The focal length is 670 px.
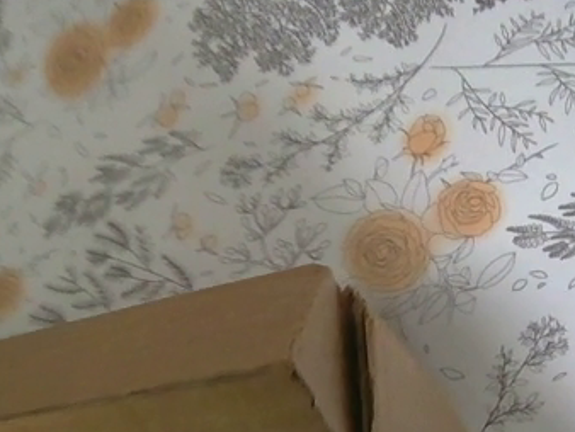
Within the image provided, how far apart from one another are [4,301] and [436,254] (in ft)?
0.796

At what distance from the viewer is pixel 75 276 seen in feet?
1.181

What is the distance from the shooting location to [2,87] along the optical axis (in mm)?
409

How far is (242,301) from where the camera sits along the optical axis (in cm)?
16.3

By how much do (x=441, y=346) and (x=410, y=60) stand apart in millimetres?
135

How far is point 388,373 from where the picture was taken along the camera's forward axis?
0.576 ft

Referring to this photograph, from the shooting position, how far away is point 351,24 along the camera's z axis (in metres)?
0.337

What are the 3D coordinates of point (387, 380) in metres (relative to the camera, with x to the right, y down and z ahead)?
(0.026, 0.043, 0.172)

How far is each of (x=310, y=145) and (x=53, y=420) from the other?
8.38 inches

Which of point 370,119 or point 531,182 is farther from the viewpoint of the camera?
point 370,119

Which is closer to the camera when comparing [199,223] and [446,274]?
[446,274]

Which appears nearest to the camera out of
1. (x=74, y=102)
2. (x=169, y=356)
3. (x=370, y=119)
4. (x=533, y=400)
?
(x=169, y=356)

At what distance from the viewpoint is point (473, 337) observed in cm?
28.4

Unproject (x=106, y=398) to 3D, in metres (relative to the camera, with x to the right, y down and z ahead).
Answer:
(-0.039, 0.039, 0.139)

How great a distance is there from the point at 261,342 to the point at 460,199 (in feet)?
0.597

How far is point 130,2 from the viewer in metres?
0.388

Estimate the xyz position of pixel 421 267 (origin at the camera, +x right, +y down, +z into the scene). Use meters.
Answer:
(0.060, 0.023, 0.298)

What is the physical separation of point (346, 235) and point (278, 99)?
8.1 centimetres

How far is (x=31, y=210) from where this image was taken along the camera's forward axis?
0.381 meters

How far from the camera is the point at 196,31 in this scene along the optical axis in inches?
14.49

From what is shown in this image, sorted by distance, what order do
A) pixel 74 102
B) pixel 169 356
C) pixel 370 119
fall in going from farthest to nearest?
pixel 74 102 → pixel 370 119 → pixel 169 356

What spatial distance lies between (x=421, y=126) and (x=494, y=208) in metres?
0.051

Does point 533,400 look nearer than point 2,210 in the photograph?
Yes
